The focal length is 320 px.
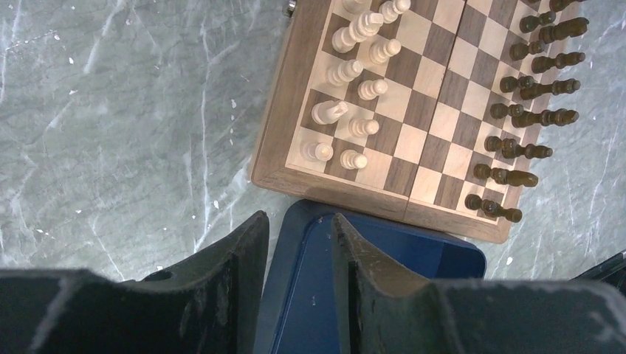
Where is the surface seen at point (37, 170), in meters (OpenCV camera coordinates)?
(-0.189, -0.006, 0.217)

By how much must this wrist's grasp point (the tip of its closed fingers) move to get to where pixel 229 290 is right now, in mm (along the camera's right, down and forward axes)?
(-16, 12, -65)

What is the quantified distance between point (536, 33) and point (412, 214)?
228 mm

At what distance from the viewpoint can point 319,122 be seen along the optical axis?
247mm

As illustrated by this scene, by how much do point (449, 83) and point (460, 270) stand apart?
0.181 m

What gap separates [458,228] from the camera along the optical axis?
319 millimetres

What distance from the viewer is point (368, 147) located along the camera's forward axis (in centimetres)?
27.3

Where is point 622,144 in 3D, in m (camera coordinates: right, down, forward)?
(0.428, -0.048, 0.435)

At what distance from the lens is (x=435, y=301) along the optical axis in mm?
36

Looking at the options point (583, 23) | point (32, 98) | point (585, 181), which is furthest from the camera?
point (585, 181)

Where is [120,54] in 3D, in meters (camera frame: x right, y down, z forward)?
(-0.136, -0.089, 0.225)

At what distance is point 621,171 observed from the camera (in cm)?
44.2

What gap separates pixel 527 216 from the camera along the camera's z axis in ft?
1.278

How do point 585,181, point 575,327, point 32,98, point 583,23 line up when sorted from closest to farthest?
point 575,327
point 32,98
point 583,23
point 585,181

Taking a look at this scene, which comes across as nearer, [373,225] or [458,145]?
[373,225]

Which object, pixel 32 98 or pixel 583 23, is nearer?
pixel 32 98

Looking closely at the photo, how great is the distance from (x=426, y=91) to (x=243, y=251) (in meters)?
0.246

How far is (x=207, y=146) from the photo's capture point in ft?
0.830

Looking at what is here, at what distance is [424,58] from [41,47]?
0.947ft

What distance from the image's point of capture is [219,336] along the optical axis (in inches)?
2.96

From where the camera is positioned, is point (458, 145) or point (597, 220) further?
point (597, 220)

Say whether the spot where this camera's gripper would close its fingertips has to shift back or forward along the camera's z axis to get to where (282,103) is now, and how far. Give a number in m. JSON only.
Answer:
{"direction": "forward", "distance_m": 0.095}

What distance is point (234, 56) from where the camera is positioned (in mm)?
251

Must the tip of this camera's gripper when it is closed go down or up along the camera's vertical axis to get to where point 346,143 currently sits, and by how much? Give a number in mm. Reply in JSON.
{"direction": "up", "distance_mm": 47}

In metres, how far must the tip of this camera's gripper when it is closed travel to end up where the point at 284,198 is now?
0.132

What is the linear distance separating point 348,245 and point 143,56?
0.216m

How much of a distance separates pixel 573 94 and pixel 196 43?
0.438 metres
